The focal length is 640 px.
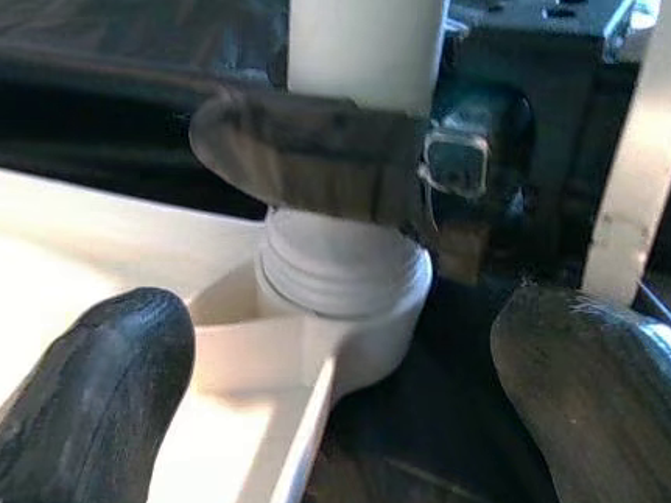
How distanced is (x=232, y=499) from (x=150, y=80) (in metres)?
0.16

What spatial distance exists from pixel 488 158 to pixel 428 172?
0.01 meters

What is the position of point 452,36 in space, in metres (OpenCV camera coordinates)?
(0.027, -0.050, 0.153)

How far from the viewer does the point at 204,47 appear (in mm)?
344

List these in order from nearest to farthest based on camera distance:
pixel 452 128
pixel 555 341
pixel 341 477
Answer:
1. pixel 555 341
2. pixel 452 128
3. pixel 341 477

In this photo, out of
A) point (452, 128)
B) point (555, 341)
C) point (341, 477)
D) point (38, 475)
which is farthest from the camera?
point (341, 477)

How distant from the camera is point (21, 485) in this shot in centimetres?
5.4

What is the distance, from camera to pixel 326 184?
0.491ft

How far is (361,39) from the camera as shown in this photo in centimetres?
14.4

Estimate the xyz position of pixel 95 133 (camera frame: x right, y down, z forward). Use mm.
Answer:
(-97, -48, 253)

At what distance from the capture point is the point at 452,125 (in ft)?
0.42

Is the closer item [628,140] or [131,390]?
[131,390]

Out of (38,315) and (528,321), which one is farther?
(38,315)

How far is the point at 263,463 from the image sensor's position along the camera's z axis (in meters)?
0.18

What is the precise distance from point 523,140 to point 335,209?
4.6 cm

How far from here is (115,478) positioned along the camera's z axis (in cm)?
6.4

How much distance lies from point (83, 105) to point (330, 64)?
0.14 metres

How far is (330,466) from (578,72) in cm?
12.7

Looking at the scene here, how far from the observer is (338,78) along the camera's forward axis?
149 mm

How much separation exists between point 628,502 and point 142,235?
17.5 centimetres

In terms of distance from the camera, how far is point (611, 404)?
71 millimetres

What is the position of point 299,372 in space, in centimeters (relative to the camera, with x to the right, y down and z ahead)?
(-1.1, 3.7, 19.0)
